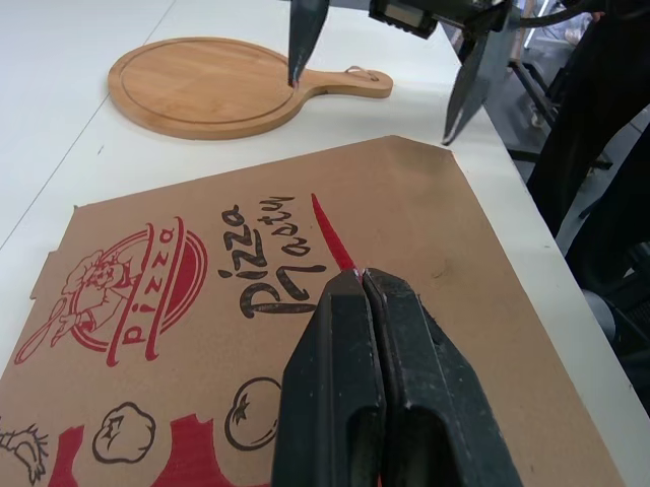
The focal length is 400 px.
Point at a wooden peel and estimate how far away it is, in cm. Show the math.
Pixel: (204, 91)
Opposite edges: (107, 88), (392, 88)
Apparent span = 392 - 107 = 285 px
Actual span ~ 28.8 cm
Depth = focal length * actual span / apparent span = 400 * 28.8 / 285 = 40.4 cm
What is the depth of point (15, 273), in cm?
22.6
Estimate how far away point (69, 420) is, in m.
0.130
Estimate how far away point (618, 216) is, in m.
0.906
